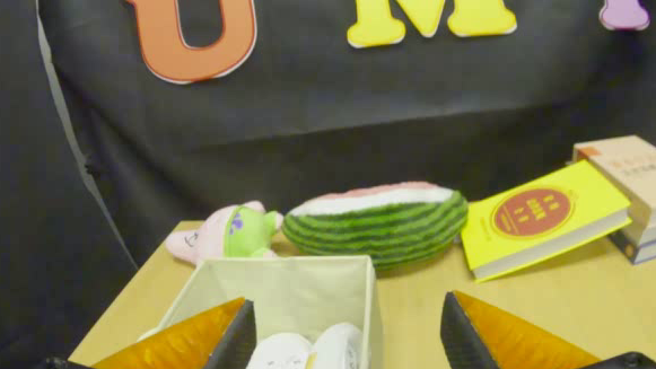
Prompt: How far is it from the pale fabric storage box at (313, 292) over to the yellow book at (553, 213)?
A: 0.654 metres
B: 0.398 metres
Response: B

Prompt: Depth check: which is nearer the camera, the green striped watermelon plush toy or the pale fabric storage box?
A: the pale fabric storage box
B: the green striped watermelon plush toy
Response: A

Prompt: How far off is the yellow book at (553, 213) from whoever took this picture?
A: 0.252 metres
B: 0.502 metres
C: 0.356 metres
D: 0.709 metres
Response: B

